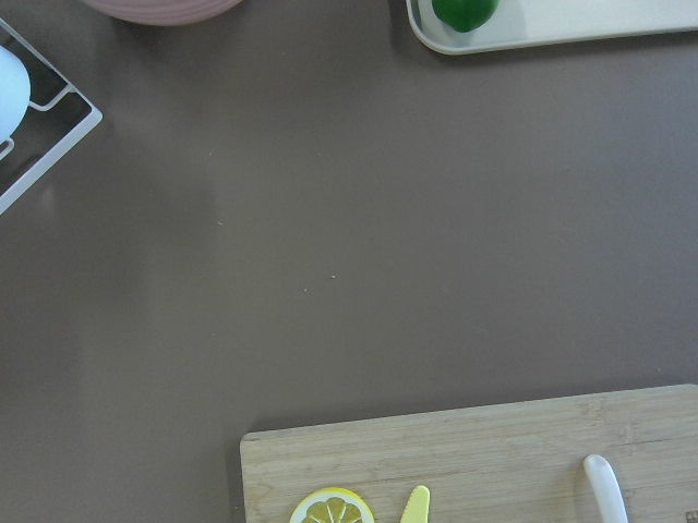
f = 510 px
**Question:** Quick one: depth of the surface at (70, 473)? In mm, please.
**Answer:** 348 millimeters

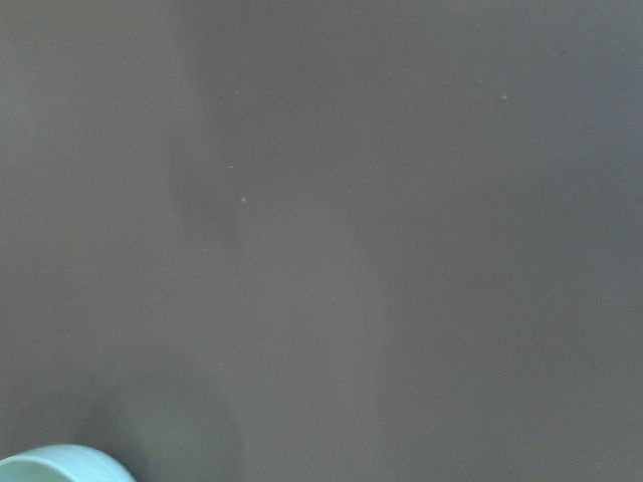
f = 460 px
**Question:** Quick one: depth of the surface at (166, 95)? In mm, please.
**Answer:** 302 millimeters

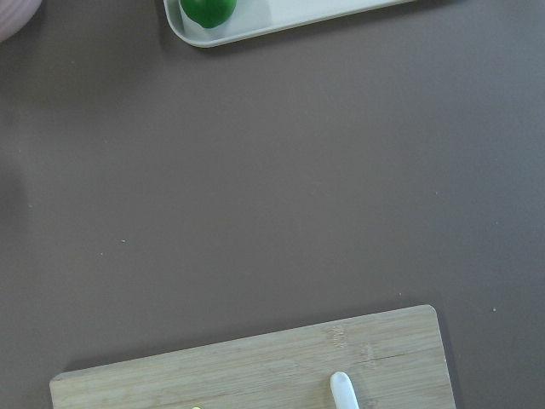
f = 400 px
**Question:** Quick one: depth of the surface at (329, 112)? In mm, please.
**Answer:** 362 millimeters

